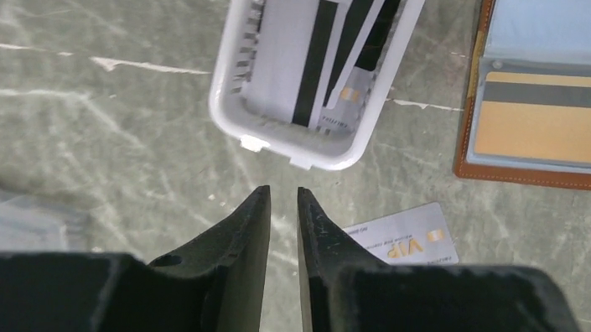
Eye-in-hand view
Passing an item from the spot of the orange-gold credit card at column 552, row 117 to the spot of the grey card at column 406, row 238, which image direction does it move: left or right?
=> Left.
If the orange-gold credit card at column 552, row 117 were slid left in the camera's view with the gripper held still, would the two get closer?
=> Yes.
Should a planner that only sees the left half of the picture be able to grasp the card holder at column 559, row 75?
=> No.
